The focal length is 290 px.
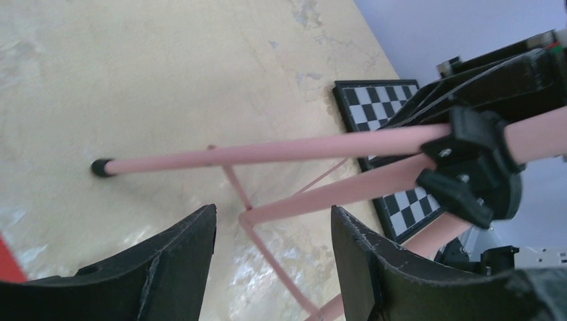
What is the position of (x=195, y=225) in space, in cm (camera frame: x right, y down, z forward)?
(-3.6, 2.4, 11.3)

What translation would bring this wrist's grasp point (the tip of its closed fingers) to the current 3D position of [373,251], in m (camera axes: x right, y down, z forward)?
(0.034, 0.002, -0.062)

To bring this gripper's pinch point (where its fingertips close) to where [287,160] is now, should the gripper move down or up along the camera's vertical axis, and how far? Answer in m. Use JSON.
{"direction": "up", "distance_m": 0.026}

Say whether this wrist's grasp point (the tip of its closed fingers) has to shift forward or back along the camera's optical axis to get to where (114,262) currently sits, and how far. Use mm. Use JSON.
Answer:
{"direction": "back", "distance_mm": 70}

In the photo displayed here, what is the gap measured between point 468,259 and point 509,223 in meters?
0.216

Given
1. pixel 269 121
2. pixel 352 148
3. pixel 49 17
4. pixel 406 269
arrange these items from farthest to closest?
pixel 269 121 → pixel 49 17 → pixel 352 148 → pixel 406 269

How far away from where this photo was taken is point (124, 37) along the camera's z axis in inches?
13.62

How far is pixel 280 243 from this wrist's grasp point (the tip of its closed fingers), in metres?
0.258

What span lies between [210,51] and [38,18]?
0.619 feet

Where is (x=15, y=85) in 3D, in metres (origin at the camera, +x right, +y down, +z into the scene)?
(-0.261, -0.074, 0.273)

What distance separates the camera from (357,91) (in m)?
0.560

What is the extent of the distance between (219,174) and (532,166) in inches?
28.00

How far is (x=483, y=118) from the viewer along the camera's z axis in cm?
13.4

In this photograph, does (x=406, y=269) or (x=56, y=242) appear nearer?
(x=406, y=269)

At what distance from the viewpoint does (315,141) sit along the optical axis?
173mm

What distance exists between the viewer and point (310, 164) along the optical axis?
464mm

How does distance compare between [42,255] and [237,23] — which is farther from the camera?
[237,23]

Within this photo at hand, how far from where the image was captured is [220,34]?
17.08 inches

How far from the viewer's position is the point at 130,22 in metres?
0.356

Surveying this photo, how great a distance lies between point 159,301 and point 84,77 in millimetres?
321

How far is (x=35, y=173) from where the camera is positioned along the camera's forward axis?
26.3cm

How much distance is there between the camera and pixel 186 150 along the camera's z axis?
0.353m

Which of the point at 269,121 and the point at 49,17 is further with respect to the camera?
the point at 269,121

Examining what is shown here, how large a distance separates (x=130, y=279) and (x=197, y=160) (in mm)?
153

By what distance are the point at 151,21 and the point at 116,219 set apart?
257 mm

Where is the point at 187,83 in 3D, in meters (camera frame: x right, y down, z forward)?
(-0.133, -0.104, 0.378)

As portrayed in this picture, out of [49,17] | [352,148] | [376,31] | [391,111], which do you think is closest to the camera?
[352,148]
